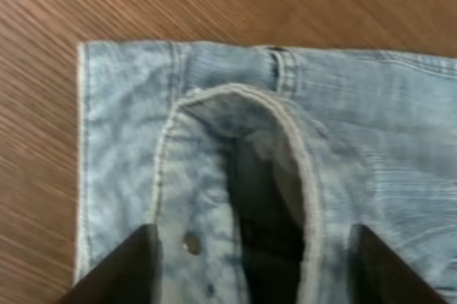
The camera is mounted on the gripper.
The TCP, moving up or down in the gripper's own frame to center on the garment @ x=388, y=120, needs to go 6.8 cm down.
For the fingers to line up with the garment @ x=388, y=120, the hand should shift 7.8 cm to the right.
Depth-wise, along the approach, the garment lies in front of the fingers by 16.8 cm.
